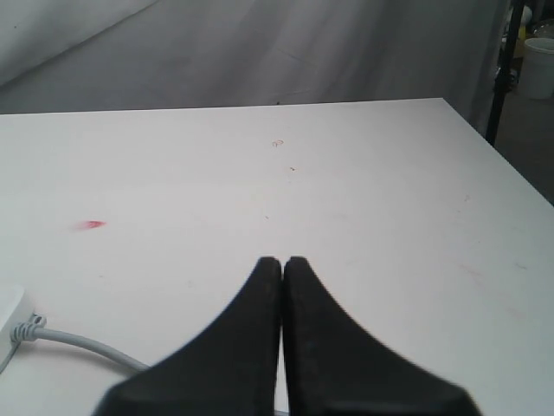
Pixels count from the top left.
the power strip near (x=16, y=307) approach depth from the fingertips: 6 inches
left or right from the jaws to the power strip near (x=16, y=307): left
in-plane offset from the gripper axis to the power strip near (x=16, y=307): left by 7 inches / down by 4 inches
